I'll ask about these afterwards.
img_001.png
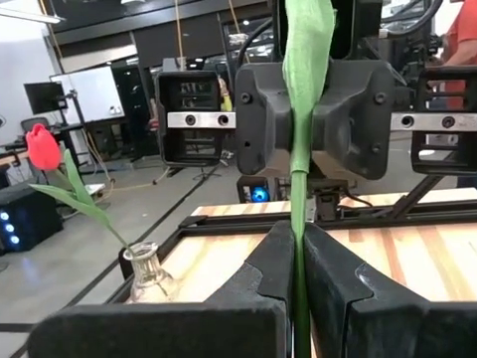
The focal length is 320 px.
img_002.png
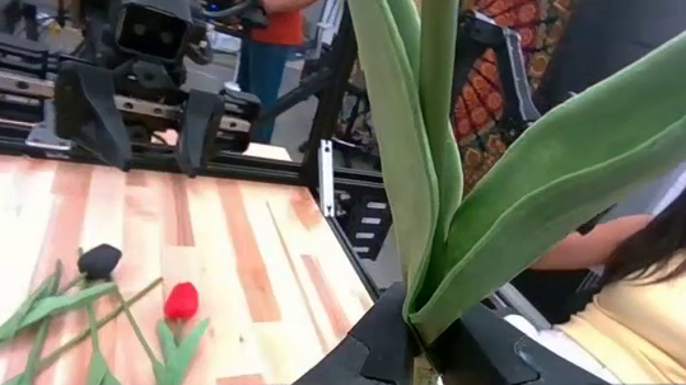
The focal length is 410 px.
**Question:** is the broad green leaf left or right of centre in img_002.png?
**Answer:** right

